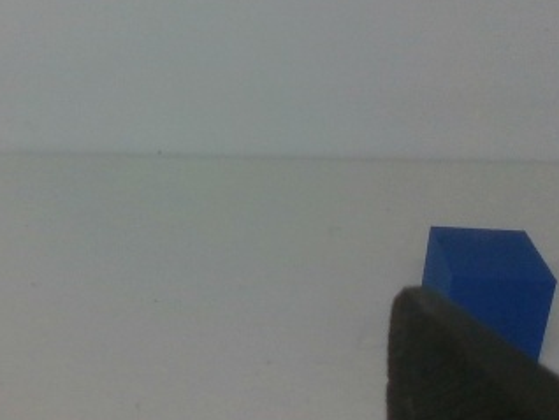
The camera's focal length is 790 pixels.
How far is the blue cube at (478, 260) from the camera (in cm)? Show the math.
True size ≈ 7.1 cm
Edge pixels: (431, 228), (550, 310)
Apparent size = √((550 - 431)² + (310 - 228)²) = 145 px
Depth = focal length · true size / apparent size = 790 · 7.1 / 145 = 38.7 cm
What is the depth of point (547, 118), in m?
0.64
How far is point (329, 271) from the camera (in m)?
0.50
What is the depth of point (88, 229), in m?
0.56
